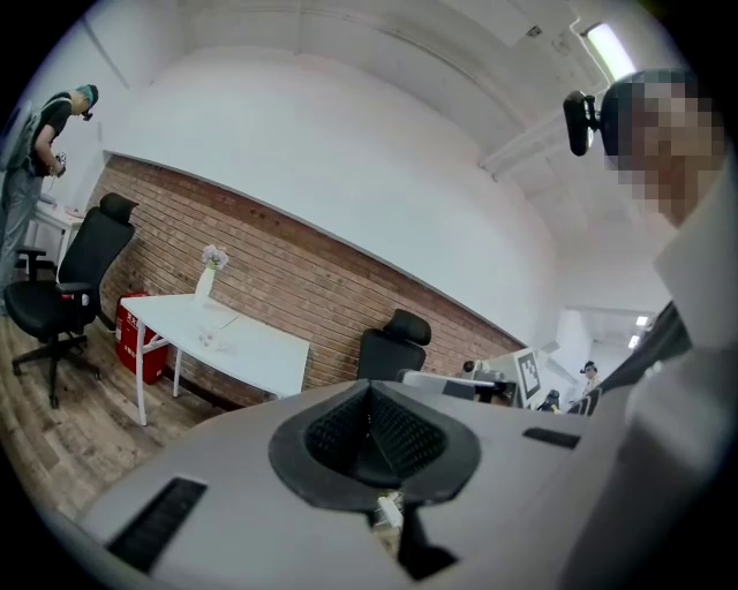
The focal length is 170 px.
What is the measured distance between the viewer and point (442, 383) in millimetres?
166

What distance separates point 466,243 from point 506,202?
907 millimetres

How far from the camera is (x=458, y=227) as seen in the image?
1242 millimetres

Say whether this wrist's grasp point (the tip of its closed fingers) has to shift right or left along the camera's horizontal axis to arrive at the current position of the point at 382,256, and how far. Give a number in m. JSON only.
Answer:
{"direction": "right", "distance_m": 0.078}

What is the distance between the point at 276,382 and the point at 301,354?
1.129 feet

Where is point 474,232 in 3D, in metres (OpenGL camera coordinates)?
(0.895, 0.533, -1.295)

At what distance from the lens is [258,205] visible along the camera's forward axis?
0.98 metres

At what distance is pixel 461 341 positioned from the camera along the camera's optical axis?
1.47 m

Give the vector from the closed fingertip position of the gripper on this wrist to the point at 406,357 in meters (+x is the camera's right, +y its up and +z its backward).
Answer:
(0.258, -0.389, -1.061)

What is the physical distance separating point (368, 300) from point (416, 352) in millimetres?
518

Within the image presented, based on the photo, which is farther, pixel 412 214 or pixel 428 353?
pixel 428 353

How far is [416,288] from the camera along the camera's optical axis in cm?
131.0

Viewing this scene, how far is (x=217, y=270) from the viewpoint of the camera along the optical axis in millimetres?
922

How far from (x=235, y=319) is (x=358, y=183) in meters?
1.11

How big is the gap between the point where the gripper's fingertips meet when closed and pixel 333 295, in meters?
1.06

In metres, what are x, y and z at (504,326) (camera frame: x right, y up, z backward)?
(1.341, -0.313, -1.453)

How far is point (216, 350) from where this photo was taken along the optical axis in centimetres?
48.9

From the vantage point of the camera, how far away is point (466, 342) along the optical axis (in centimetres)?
148.4

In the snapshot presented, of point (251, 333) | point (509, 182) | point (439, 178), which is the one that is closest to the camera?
point (251, 333)

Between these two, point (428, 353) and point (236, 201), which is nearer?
point (236, 201)

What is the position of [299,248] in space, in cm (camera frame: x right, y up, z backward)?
(-45.1, 30.5, -106.8)

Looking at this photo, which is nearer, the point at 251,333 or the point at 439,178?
the point at 251,333

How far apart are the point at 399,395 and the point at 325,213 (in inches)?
42.07

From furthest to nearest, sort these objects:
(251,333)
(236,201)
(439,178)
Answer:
1. (439,178)
2. (236,201)
3. (251,333)

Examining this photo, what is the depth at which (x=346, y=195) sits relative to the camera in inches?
39.26

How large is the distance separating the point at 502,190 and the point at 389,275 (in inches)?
63.41

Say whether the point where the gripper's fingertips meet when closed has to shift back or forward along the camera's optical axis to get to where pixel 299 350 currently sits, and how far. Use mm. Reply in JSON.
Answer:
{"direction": "forward", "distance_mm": 791}
